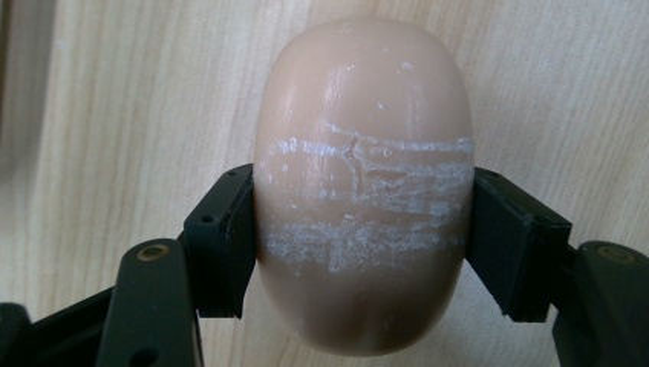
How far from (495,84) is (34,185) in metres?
0.16

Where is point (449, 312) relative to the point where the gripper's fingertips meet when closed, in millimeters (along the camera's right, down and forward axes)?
(35, 39, 5)

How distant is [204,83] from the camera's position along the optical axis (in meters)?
0.11

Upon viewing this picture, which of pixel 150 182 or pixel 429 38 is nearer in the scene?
pixel 429 38

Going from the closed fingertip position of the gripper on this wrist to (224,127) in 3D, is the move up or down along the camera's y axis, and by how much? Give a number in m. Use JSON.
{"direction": "up", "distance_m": 0.026}

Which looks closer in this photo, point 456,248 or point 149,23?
point 456,248

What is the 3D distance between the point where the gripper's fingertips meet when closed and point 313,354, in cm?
5.8

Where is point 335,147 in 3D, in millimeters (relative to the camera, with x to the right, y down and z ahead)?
(2, -8, 69)

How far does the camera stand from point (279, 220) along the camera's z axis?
0.07 metres

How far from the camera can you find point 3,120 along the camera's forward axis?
0.11 metres

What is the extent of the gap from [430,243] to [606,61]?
8.7 centimetres

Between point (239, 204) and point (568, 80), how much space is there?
107mm

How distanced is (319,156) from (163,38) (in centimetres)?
7.6

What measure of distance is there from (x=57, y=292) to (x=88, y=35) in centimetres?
9.3

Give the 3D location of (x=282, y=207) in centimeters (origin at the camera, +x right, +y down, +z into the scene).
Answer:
(-0.9, 0.5, 7.3)

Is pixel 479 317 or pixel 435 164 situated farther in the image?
pixel 479 317

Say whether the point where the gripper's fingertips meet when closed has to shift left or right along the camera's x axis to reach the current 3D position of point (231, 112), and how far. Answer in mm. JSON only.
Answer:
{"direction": "left", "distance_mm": 40}

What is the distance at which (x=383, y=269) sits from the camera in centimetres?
7.2

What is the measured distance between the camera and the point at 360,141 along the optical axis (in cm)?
6.9

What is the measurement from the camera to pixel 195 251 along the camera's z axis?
0.07 metres

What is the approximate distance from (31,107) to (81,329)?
0.09 meters

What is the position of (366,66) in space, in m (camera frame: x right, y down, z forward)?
(0.009, -0.025, 0.071)

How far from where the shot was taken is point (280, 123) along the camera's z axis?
0.07 m

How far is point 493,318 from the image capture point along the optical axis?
0.387ft

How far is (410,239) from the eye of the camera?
7.2 centimetres
